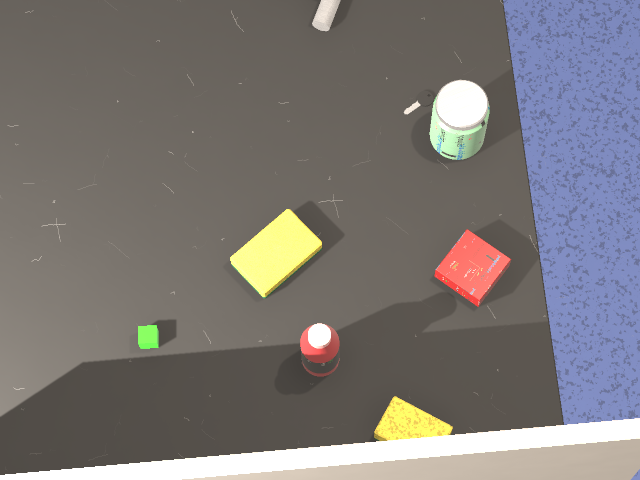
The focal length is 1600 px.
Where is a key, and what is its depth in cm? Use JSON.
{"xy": [420, 101], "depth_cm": 228.3}
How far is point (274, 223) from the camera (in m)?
2.198
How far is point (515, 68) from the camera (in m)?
3.128
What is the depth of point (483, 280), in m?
2.161
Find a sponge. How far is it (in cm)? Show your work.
Pixel: (276, 253)
Endpoints: (246, 279), (306, 227)
Size in the image = sqrt((306 - 246)**2 + (279 - 227)**2) = 79 px
Physical size ~ 11.1 cm
Distance = focal length * physical size / size in the image = 1600 * 11.1 / 79 = 224.8 cm
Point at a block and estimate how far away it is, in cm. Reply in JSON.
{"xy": [148, 336], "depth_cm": 214.5}
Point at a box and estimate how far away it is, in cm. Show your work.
Pixel: (472, 267)
Endpoints: (456, 290), (488, 244)
Size in the image = sqrt((488 - 456)**2 + (290 - 244)**2) = 56 px
Physical size ~ 7.7 cm
Distance = focal length * physical size / size in the image = 1600 * 7.7 / 56 = 220.0 cm
